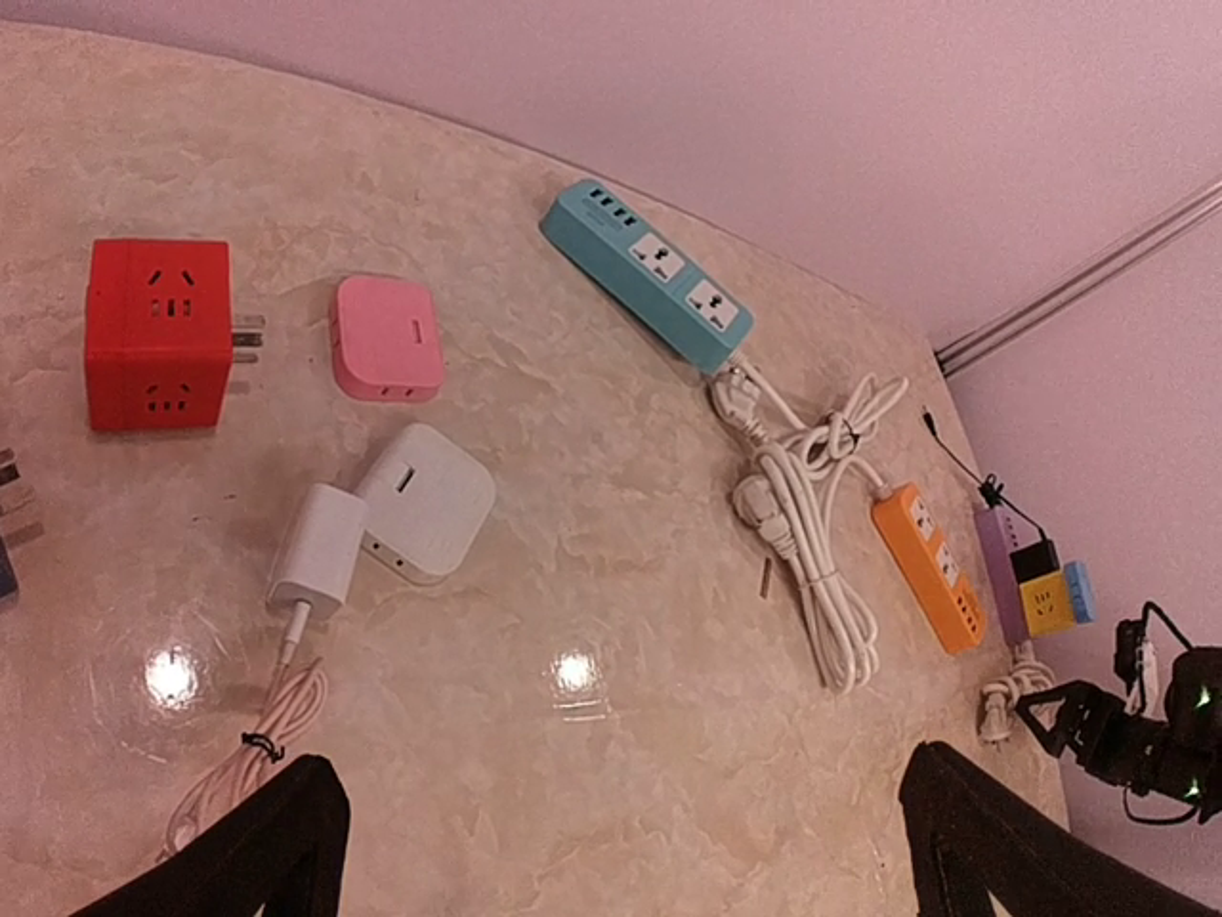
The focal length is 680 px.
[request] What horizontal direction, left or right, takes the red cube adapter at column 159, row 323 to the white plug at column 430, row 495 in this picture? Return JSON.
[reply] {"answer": "right"}
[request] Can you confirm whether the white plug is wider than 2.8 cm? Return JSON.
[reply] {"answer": true}
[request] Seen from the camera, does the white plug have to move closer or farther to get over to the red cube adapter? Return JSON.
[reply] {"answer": "closer"}
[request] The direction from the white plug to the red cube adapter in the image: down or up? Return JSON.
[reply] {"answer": "up"}
